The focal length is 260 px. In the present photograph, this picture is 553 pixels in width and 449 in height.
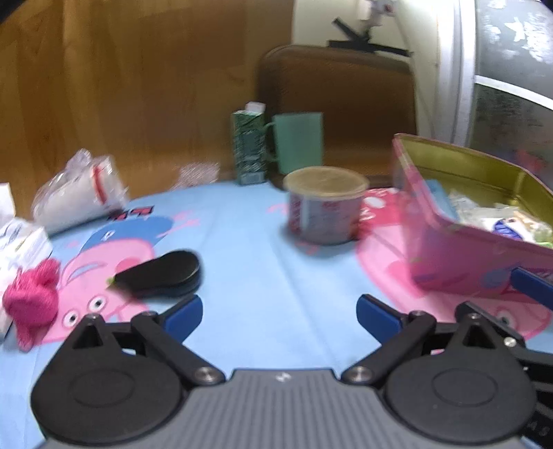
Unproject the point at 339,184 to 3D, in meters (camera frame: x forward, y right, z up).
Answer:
(0.254, 0.057, 0.054)

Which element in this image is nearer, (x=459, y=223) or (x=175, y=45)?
(x=459, y=223)

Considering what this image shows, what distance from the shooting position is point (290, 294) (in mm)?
203

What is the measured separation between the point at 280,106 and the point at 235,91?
84 millimetres

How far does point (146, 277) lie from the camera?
0.197 meters

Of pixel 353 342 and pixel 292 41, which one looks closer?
pixel 353 342

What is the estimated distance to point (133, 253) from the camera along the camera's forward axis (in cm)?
24.6

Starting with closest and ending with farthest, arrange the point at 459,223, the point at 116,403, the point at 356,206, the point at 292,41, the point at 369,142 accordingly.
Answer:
the point at 116,403, the point at 459,223, the point at 356,206, the point at 292,41, the point at 369,142

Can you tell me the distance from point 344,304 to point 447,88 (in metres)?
0.643

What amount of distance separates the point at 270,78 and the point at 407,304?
407 millimetres

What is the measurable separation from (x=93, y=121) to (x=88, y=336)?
0.435m

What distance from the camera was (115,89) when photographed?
0.311 metres

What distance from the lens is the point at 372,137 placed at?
0.485 meters

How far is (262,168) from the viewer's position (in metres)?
0.405

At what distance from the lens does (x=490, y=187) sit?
15.02 inches

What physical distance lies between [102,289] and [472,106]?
810 mm

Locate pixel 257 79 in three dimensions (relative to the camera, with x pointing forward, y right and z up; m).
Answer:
(0.392, -0.046, 0.279)

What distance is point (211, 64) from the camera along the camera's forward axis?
1.140ft

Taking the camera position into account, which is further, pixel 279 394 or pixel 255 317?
pixel 255 317

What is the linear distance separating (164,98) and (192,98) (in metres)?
0.049

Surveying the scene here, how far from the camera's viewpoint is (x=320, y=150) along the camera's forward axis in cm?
41.9

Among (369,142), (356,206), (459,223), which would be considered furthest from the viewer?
(369,142)

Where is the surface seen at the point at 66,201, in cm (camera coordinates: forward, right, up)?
(26.9, -31.0, 5.0)
